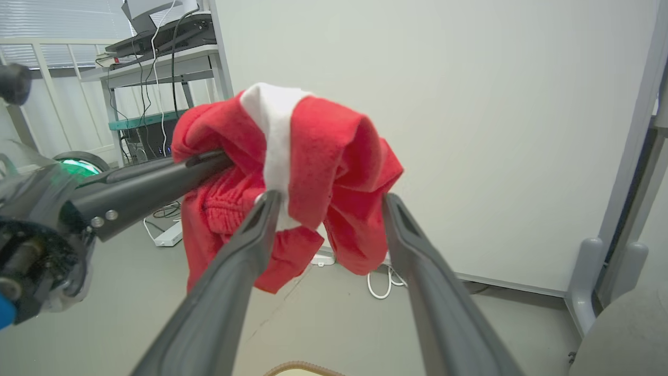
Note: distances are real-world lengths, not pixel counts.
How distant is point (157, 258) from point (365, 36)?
1154 mm

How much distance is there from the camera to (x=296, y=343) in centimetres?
67.3

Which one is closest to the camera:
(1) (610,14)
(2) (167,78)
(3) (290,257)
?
(3) (290,257)

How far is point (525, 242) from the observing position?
2.073 ft

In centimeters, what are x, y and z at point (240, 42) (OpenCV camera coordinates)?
(-27.3, -42.3, 74.5)

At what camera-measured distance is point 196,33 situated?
92.9 cm

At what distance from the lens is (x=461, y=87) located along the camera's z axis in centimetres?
56.1

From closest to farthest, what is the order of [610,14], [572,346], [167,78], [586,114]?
[610,14]
[586,114]
[572,346]
[167,78]

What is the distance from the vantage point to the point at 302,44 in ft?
2.200

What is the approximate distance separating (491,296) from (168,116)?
1.755 metres

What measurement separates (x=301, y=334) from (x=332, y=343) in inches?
3.54

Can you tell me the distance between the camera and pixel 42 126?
162.9 centimetres

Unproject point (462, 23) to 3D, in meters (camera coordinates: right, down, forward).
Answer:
(0.259, -0.333, 0.515)

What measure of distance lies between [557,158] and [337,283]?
677 mm

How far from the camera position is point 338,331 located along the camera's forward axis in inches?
27.47

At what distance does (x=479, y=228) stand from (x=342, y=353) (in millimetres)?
466

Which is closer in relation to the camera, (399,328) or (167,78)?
(399,328)

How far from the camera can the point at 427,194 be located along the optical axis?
27.12 inches

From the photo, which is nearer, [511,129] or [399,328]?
[511,129]

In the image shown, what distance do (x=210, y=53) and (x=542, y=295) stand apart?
1334 mm

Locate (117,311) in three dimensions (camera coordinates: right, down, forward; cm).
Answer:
(-71.4, 40.7, 82.5)

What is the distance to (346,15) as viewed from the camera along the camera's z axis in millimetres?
600

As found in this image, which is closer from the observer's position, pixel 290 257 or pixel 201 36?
pixel 290 257
